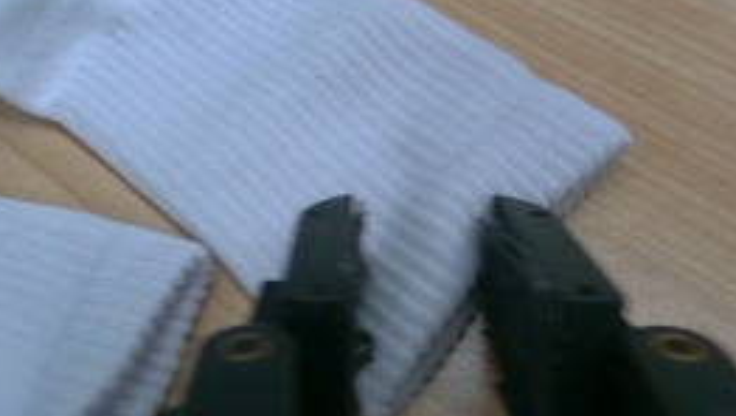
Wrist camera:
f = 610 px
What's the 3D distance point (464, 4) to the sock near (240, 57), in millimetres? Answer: 53 millimeters
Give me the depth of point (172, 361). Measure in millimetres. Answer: 96 millimeters
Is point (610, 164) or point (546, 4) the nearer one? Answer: point (610, 164)
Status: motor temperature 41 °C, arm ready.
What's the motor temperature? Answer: The motor temperature is 41 °C.
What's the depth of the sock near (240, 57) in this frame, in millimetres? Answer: 130 millimeters
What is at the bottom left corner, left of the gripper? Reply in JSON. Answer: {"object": "white ribbed sock"}
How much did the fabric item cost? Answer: I can't tell its price from the photo.
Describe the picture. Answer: A black two-fingered gripper is over a white ribbed sock on a light wooden surface, with another white ribbed sock at the left.
